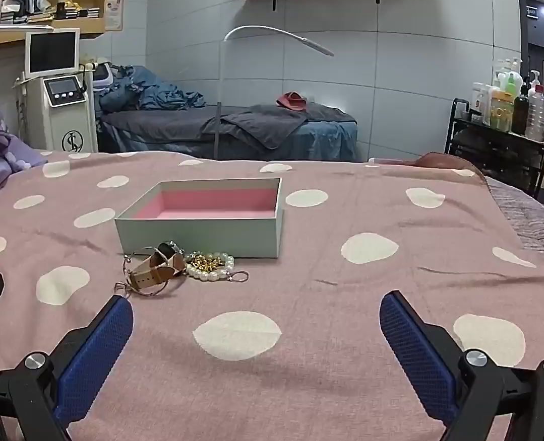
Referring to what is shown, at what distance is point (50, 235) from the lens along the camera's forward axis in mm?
368

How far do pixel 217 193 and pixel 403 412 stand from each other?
1.302 ft

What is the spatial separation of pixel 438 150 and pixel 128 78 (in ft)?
6.316

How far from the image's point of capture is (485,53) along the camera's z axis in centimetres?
97.4

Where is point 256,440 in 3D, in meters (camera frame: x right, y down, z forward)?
(-0.007, 0.128, 0.146)

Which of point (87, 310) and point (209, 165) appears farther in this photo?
point (209, 165)

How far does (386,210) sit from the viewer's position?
0.430 metres

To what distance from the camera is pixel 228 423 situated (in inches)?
6.16

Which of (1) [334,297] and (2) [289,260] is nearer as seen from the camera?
(1) [334,297]

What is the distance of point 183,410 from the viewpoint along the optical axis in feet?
0.536

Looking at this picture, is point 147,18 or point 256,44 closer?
point 256,44

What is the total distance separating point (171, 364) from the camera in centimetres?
19.3

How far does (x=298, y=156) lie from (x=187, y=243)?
0.837m

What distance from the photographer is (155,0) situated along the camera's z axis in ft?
7.447

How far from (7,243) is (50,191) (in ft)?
0.749

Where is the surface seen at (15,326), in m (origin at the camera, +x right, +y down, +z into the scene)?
(-0.243, 0.107, 0.207)

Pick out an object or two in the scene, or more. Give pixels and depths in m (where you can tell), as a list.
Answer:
- bracelet (213, 266)
- watch (157, 269): 0.275 m

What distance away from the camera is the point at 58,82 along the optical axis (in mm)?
1233
